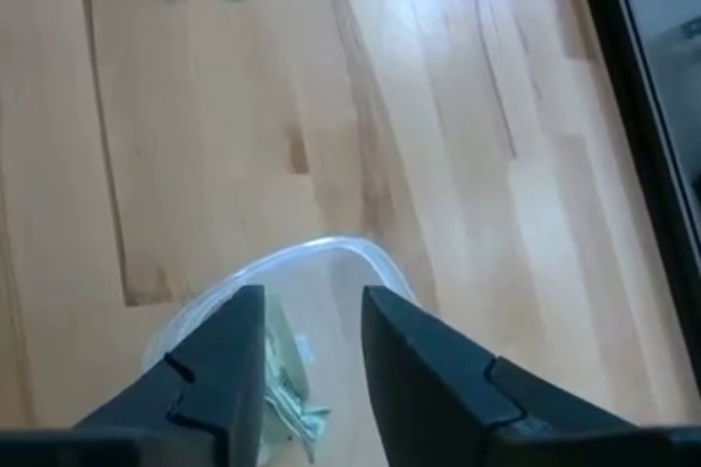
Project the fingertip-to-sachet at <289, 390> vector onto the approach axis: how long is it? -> 0.086m
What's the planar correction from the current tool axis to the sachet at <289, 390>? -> left: 0.003m / down: 0.082m
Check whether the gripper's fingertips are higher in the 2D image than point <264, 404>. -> yes
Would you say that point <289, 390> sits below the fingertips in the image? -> yes
